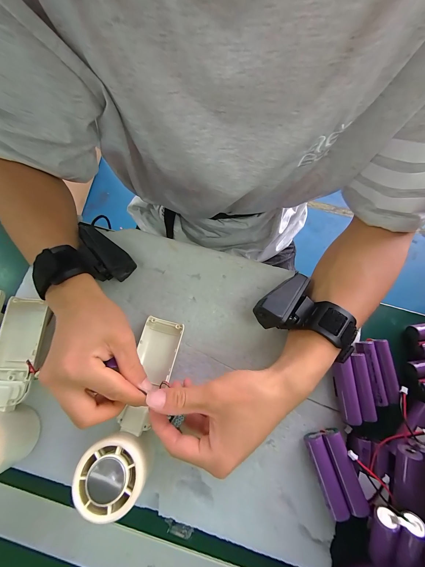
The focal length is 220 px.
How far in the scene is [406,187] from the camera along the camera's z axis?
0.675 ft

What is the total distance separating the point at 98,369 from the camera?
17.8 cm

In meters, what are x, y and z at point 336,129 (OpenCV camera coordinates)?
(0.110, -0.136, 0.198)

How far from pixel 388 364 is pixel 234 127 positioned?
0.956 feet

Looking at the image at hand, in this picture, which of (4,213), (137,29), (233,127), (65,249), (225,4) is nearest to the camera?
(225,4)

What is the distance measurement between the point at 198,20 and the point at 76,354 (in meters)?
0.24

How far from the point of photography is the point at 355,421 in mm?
228

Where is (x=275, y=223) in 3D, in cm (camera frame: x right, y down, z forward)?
(11.8, -11.2, 42.0)

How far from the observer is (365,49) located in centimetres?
14.0

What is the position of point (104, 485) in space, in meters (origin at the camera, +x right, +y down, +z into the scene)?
(-0.086, 0.160, 0.178)

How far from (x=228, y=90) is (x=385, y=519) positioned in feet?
1.23

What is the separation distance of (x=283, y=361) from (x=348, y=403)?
0.10 m

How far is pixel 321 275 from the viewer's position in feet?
0.82

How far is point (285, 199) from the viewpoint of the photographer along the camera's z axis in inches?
13.17

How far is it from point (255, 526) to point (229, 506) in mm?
30

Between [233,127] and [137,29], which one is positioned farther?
[233,127]

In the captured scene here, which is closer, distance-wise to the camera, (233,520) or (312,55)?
(312,55)

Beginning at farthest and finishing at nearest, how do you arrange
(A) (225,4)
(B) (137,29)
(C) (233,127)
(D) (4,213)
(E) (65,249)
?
(D) (4,213) > (E) (65,249) > (C) (233,127) > (B) (137,29) > (A) (225,4)

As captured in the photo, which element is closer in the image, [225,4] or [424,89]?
[225,4]

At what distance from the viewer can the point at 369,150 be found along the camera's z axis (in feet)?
0.68

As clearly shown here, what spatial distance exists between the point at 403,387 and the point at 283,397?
159mm

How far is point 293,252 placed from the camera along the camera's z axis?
508mm

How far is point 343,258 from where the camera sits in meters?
0.24
